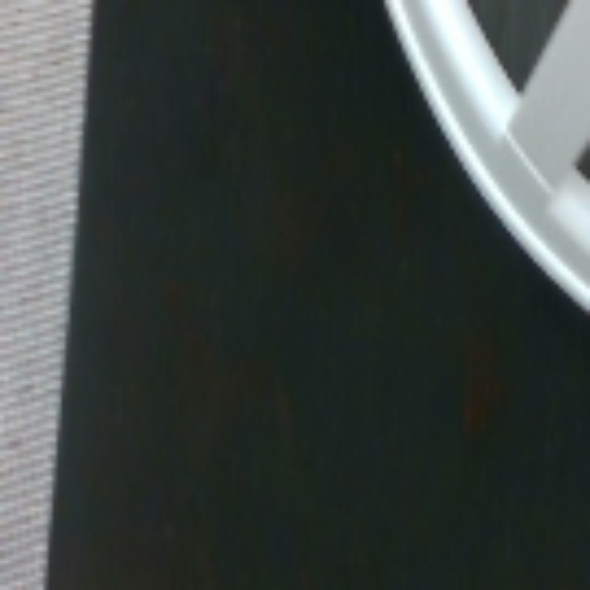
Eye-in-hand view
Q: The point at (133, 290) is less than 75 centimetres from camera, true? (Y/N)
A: Y
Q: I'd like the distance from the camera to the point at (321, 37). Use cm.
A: Approximately 34.4 centimetres.
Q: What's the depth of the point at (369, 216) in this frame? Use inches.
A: The camera is 13.2 inches from the point at (369, 216).
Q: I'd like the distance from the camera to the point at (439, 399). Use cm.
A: I'd say 32.6 centimetres.
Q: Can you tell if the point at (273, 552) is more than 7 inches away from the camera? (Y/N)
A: Y
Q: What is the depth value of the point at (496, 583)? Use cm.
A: 31.7 centimetres.
